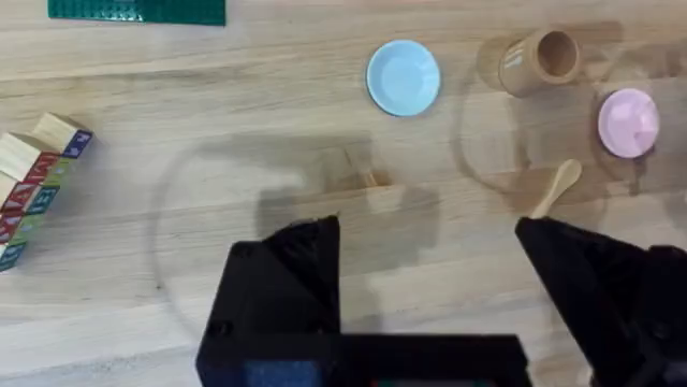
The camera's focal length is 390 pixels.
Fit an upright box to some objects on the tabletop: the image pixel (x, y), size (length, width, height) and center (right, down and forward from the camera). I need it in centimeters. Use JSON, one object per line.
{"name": "wooden cup", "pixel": [547, 57], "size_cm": [6.0, 5.5, 5.9], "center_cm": [20.3, -13.5, 41.7]}

